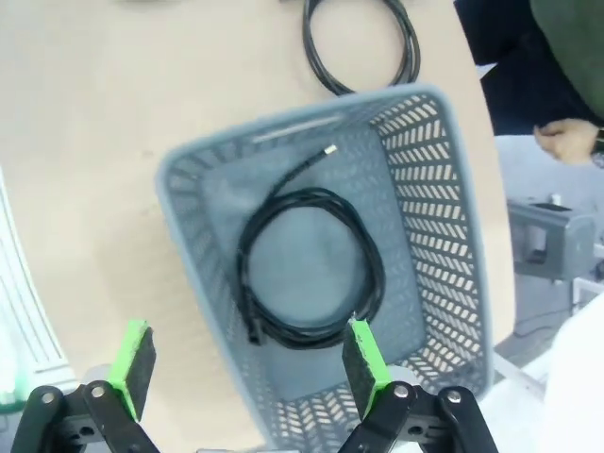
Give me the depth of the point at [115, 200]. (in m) About 0.314 meters
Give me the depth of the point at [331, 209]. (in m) About 0.346 meters
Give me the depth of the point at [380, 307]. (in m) About 0.385 meters
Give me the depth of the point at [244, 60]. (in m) About 0.321 meters
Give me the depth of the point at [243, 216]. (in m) About 0.339 meters
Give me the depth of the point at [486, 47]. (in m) About 0.611 meters
